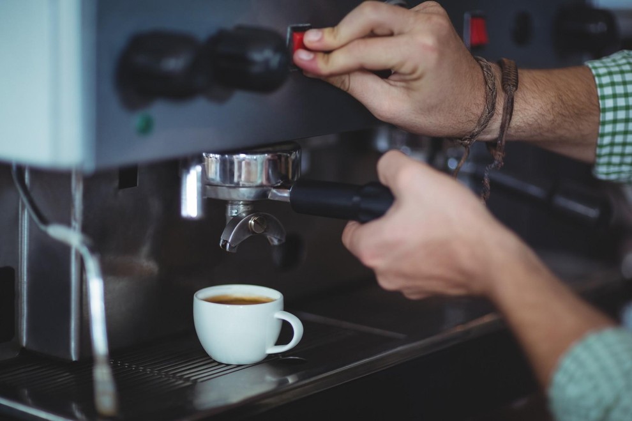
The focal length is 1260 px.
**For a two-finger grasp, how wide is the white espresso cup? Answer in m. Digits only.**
0.084

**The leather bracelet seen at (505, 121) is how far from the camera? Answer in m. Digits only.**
1.002

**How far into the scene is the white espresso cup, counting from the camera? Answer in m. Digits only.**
0.953

